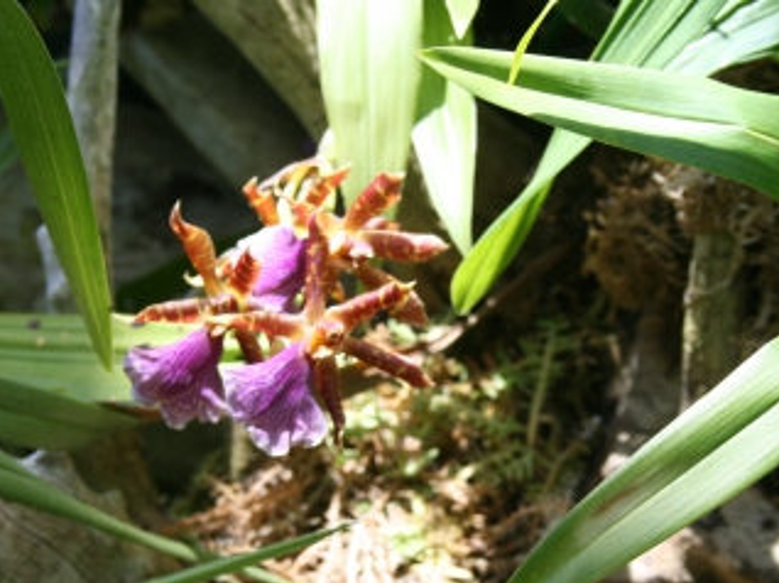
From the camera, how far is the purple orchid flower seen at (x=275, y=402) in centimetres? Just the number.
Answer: 48.7
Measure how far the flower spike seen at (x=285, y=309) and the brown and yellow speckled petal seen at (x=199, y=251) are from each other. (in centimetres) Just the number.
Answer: 3.7
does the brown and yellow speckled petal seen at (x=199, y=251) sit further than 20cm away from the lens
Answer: Yes.
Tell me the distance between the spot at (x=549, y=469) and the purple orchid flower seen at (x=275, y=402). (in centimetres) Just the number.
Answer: 21.6
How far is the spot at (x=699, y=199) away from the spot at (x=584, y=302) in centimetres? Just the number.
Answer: 13.9
